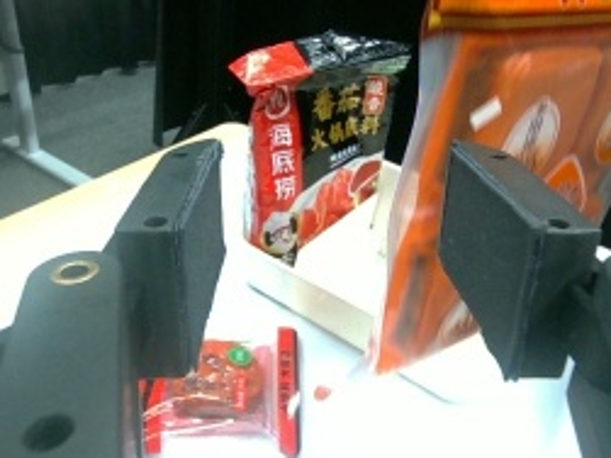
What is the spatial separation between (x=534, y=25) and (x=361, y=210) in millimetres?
337

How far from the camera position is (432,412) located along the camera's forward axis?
374 millimetres

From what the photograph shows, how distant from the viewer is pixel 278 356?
15.08 inches

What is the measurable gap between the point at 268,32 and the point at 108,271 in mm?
1535

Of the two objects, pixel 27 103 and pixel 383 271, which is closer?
pixel 383 271

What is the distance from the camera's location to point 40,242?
0.485 m

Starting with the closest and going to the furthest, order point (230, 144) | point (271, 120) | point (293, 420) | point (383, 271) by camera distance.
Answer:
point (293, 420)
point (271, 120)
point (383, 271)
point (230, 144)

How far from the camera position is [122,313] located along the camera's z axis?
67 millimetres

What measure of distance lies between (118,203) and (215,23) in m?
1.130

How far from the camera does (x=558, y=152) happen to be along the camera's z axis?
0.208 m

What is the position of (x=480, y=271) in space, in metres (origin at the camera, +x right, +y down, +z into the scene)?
(0.032, 0.008, 0.098)

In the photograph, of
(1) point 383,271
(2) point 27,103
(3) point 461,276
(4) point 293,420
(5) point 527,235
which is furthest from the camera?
(2) point 27,103

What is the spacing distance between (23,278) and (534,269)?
1.480 feet

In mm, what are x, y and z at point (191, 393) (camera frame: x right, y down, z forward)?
(-73, 104, 339)

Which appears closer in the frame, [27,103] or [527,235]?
[527,235]

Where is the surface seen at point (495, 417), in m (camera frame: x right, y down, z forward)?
(0.134, 0.133, 0.378)

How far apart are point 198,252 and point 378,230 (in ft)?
1.425

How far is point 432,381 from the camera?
374 mm

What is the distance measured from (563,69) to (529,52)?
2.2cm

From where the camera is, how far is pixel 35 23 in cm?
218.5

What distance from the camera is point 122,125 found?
7.129ft

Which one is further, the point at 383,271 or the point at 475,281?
the point at 383,271

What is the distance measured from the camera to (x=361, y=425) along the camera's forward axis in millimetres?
361
